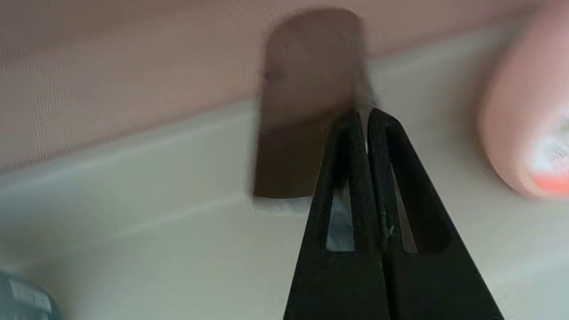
What's nearer the camera in this picture, the spot at (145, 158) or the faucet lever at (308, 99)? faucet lever at (308, 99)
The spot at (568, 53) and the spot at (497, 188): which is further from the camera? spot at (497, 188)
Can you tell how far the spot at (229, 195) is from the camera (cm)? 32.5
